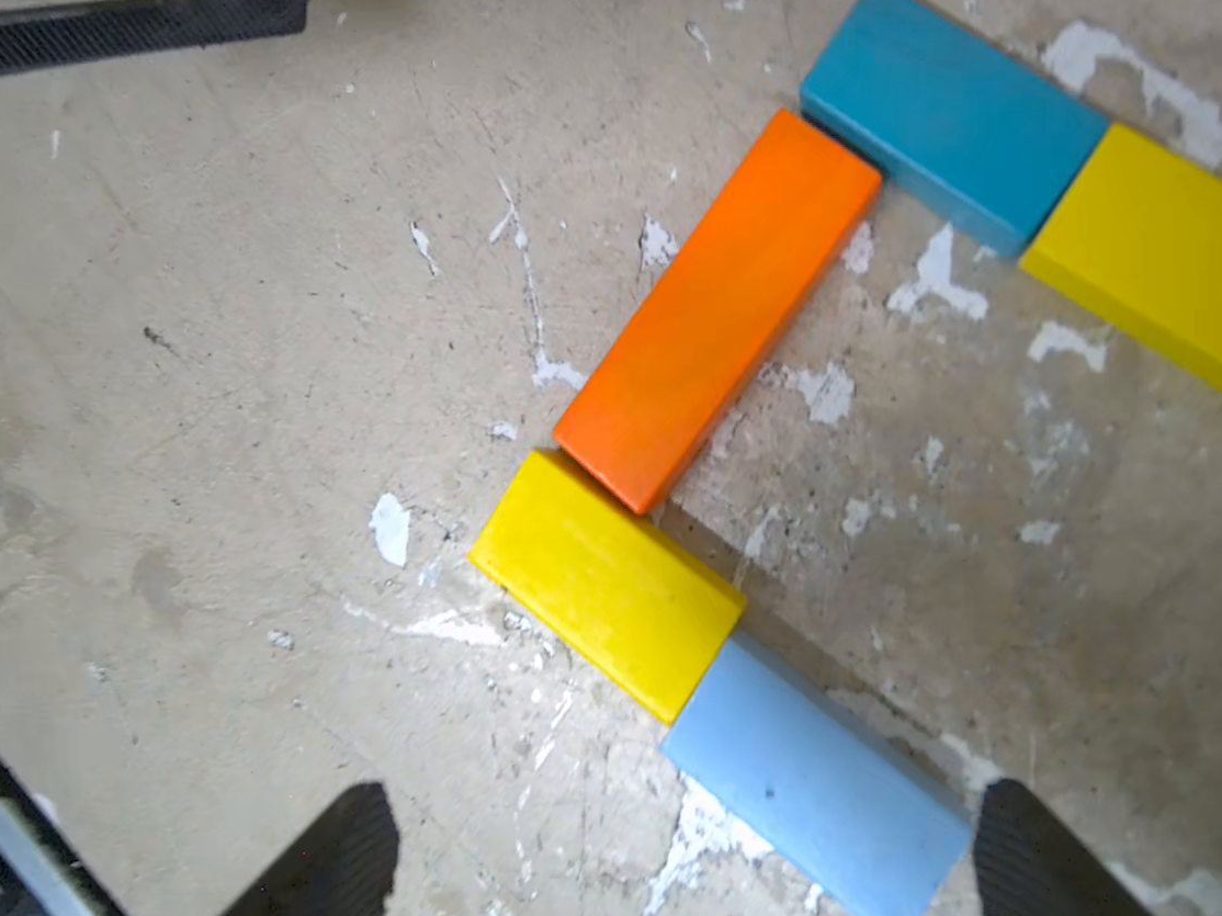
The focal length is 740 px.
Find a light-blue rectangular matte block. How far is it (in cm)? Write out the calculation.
Pixel: (815, 784)
Opposite edges: (771, 846), (870, 728)
Span in pixels = sqrt((870 - 771)^2 + (846 - 728)^2) = 154 px
Real span: about 3.1 cm
Distance = focal length * real span / span in pixels = 740 * 3.1 / 154 = 14.9 cm
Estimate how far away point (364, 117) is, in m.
0.209
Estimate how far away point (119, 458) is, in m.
0.217
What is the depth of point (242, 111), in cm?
21.8
